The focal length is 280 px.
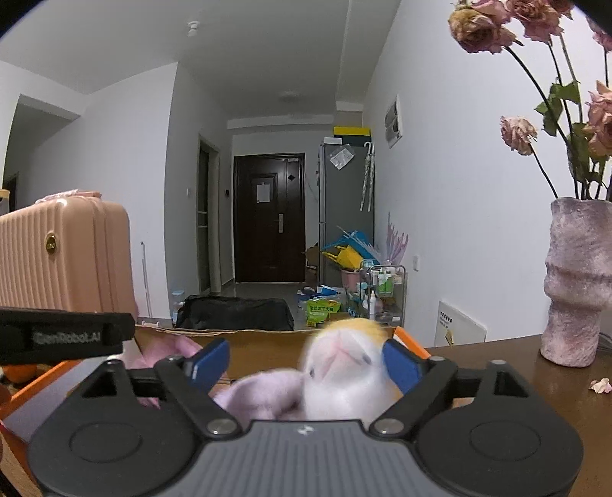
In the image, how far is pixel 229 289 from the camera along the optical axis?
14.001 ft

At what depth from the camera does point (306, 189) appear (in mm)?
4493

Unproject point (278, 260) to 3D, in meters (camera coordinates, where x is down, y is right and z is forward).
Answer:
(-0.248, -0.471, 4.708)

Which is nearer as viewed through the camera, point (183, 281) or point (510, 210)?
point (510, 210)

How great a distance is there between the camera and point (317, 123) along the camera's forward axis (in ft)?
13.223

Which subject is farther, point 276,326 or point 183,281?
point 183,281

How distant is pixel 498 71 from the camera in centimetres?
59.4

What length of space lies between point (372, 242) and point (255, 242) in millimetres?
2375

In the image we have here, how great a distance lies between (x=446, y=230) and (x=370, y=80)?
7.566 feet

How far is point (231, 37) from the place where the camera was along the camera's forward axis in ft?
6.016

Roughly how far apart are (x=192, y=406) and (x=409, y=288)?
1.836m

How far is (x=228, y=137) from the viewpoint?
4199mm

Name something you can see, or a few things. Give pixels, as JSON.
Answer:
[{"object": "fluffy white-and-yellow plush toy", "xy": [344, 367]}]

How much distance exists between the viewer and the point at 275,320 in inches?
42.13

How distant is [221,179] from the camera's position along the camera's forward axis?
3.948m

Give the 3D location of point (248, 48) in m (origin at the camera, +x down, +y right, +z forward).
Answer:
(-2.203, -0.568, 2.064)

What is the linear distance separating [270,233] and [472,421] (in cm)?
467.6

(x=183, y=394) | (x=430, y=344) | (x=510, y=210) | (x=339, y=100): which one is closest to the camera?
(x=183, y=394)
